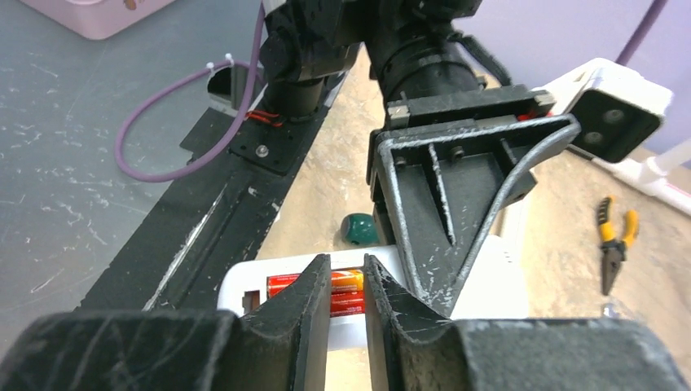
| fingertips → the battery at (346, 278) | 10 mm |
